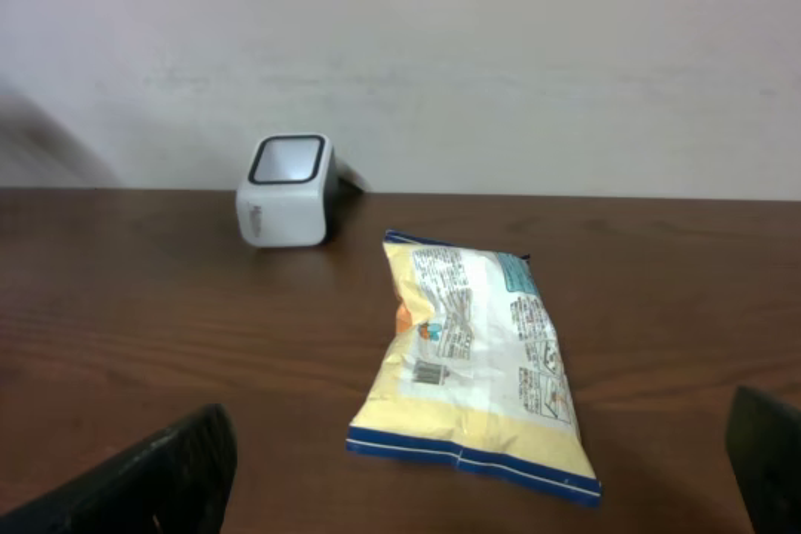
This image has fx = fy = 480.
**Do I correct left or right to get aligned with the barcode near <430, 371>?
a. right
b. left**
b

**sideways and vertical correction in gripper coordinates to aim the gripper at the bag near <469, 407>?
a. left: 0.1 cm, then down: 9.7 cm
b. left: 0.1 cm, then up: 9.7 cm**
a

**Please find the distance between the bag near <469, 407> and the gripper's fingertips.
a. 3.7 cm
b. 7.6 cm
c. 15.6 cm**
c

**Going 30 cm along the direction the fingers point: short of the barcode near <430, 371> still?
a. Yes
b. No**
b

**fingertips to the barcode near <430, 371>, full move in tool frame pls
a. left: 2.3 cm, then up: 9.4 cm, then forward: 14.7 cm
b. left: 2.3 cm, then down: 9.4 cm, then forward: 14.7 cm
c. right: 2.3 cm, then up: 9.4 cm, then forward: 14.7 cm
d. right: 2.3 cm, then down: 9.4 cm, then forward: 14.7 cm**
b

